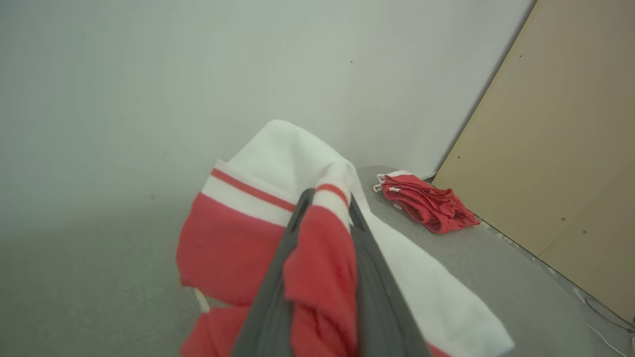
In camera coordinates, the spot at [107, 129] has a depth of 333 millimetres.
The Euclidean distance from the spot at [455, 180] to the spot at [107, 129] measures 1398 millimetres.
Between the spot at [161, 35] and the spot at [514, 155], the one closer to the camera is the spot at [161, 35].
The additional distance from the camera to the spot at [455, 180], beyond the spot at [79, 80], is 984 millimetres.
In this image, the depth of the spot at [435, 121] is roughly 1002 millimetres.
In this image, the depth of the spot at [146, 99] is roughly 344 millimetres.
